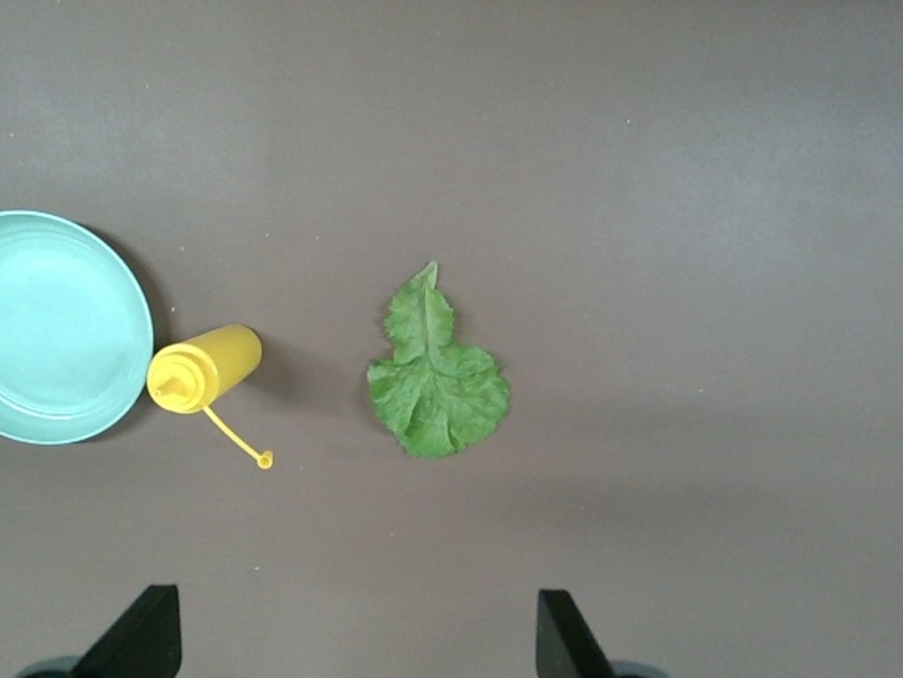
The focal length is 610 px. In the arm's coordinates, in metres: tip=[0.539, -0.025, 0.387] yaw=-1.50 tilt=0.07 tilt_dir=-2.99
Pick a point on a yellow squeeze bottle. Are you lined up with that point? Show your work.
Yellow squeeze bottle: at (191, 371)
Going straight down, the gripper lands at: (385, 370)
Error right in the picture ≈ -0.123 m
Error up in the picture ≈ 0.024 m
Picture right, in the arm's axes = (cos(yaw), sin(yaw)) = (cos(-1.50), sin(-1.50)) = (0.071, -0.997)
Picture up, in the arm's axes = (-sin(yaw), cos(yaw)) = (0.997, 0.071)
Move = error right · picture right + error up · picture up = -0.123 · (0.071, -0.997) + 0.024 · (0.997, 0.071) = (0.015, 0.124) m
Goal = tip + move = (0.539, -0.025) + (0.015, 0.124) = (0.554, 0.099) m
Length of the move = √(0.015² + 0.124²) = 0.125 m
Lined up (within 0.02 m)? 0.125 ≥ 0.02, so no
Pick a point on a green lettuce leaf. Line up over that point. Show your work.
Green lettuce leaf: at (440, 394)
Going straight down, the gripper lands at: (385, 370)
Error right in the picture ≈ 0.048 m
Error up in the picture ≈ -0.023 m
Picture right, in the arm's axes = (cos(yaw), sin(yaw)) = (cos(-1.50), sin(-1.50)) = (0.071, -0.997)
Picture up, in the arm's axes = (-sin(yaw), cos(yaw)) = (0.997, 0.071)
Move = error right · picture right + error up · picture up = 0.048 · (0.071, -0.997) + (-0.023) · (0.997, 0.071) = (-0.020, -0.049) m
Goal = tip + move = (0.539, -0.025) + (-0.020, -0.049) = (0.519, -0.074) m
Length of the move = √((-0.020)² + (-0.049)²) = 0.053 m
Lined up already (within 0.02 m)? 0.053 ≥ 0.02, so no
